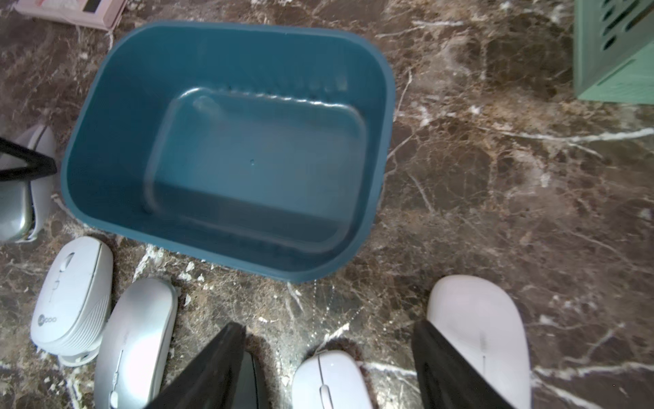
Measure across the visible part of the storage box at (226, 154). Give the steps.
Physical span ≈ 16.7 cm
Endpoints: (201, 258), (258, 25)
Span in pixels = √((258 − 201)² + (258 − 25)²) = 240 px
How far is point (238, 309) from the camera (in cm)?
20.5
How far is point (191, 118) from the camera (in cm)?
24.8
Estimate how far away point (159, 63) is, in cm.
21.8
